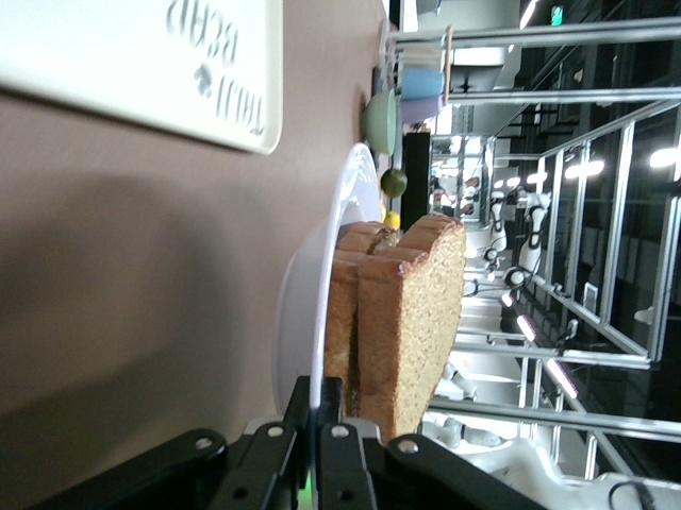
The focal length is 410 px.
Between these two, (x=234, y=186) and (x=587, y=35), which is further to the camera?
(x=587, y=35)

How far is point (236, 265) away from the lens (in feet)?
1.047

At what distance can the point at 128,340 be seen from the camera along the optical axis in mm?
203

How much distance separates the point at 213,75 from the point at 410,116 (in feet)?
3.108

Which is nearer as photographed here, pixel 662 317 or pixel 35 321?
pixel 35 321

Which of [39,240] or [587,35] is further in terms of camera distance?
[587,35]

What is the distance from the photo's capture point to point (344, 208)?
22.3 centimetres

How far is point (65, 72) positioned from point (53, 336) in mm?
105

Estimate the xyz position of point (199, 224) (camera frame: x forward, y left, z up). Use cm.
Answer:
(26.5, 9.3, 2.3)

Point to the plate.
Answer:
[320, 320]

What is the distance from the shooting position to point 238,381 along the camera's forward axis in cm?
32.8

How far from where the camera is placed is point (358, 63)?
77.0 centimetres

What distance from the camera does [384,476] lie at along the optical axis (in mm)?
108

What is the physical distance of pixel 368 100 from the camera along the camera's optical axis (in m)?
0.917

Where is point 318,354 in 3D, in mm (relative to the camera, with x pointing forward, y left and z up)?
(144, 9, -33)

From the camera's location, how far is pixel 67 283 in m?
0.168

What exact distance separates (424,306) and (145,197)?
153mm

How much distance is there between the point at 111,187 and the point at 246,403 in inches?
8.64
